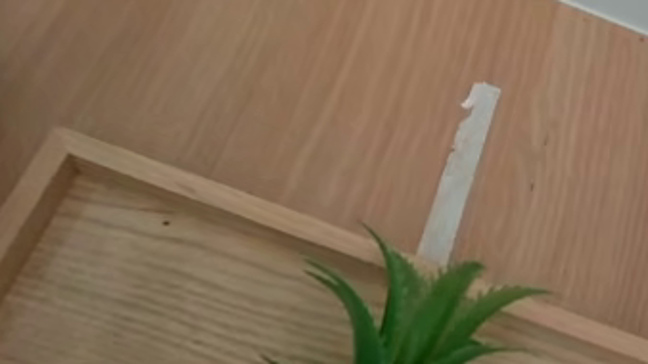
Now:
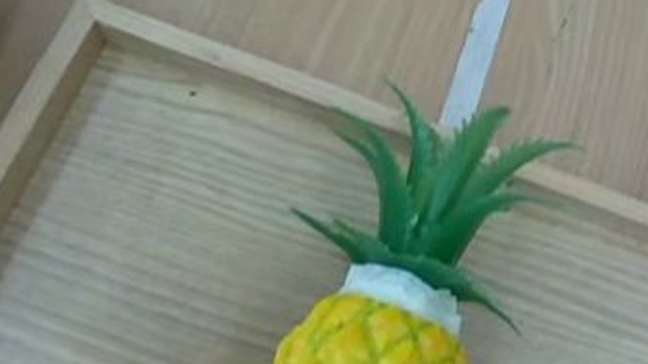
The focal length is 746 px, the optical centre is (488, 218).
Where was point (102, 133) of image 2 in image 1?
[71, 266]
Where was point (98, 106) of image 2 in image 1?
[68, 238]
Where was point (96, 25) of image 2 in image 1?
[69, 158]
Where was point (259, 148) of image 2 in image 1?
[233, 279]
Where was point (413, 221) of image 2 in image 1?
out of view
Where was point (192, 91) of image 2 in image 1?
[165, 220]
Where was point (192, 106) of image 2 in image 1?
[165, 236]
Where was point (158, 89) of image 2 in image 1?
[130, 219]
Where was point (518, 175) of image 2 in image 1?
[496, 313]
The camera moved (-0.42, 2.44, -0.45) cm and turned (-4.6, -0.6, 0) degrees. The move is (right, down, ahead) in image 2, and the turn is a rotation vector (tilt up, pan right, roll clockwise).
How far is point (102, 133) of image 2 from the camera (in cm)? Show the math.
In image 1: (71, 266)
Lens distortion: small
Without the rotation = (71, 266) rotated by (4.6, 0.6, 0) degrees = (82, 206)
Parallax in y = 206 − 133 = 73 px
Pixels from centre = 206 − 218 = -12 px
Depth = (focal length × move down − pixels from centre × move ahead) / parallax = (746 × 2.44 − (-12) × (-0.45)) / 73 = (1820.24 − 5.4) / 73 = 1814.84 / 73 = 24.9 cm
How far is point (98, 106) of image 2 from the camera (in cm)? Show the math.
In image 1: (68, 238)
Lens distortion: small
Without the rotation = (68, 238) rotated by (4.6, 0.6, 0) degrees = (78, 178)
Parallax in y = 178 − 106 = 72 px
Pixels from centre = 178 − 218 = -40 px
Depth = (focal length × move down − pixels from centre × move ahead) / parallax = (746 × 2.44 − (-40) × (-0.45)) / 72 = (1820.24 − 18) / 72 = 1802.24 / 72 = 25.0 cm
